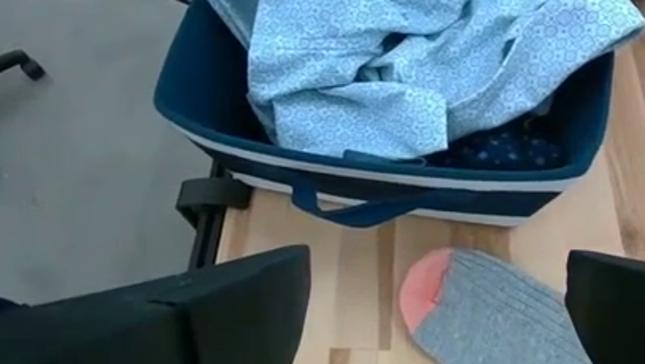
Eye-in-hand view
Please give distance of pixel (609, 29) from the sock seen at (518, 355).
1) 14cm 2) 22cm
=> 2
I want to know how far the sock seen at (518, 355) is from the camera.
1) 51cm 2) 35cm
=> 2
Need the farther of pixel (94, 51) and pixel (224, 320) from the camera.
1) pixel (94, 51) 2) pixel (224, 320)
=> 1
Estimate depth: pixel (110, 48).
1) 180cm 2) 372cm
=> 1
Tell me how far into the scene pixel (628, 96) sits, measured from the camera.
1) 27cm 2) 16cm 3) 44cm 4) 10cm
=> 3
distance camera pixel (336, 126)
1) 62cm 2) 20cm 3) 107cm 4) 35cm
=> 4
